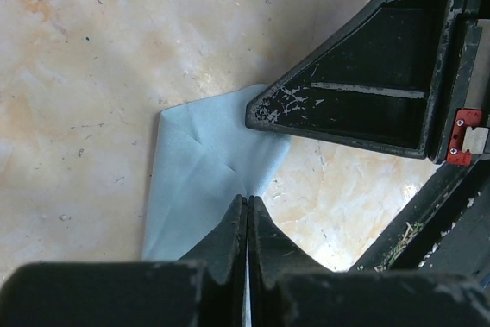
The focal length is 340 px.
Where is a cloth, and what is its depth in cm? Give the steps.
Pixel: (210, 160)
Endpoints: (153, 166), (268, 181)
Span in pixels = sqrt((268 - 153)^2 + (181 - 166)^2) = 116 px
True span ≈ 5.7 cm
Distance from the camera = focal length * true span / span in pixels = 340 * 5.7 / 116 = 16.7 cm
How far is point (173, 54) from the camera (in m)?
0.157
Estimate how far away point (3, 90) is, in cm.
13.1
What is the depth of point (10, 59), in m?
0.131
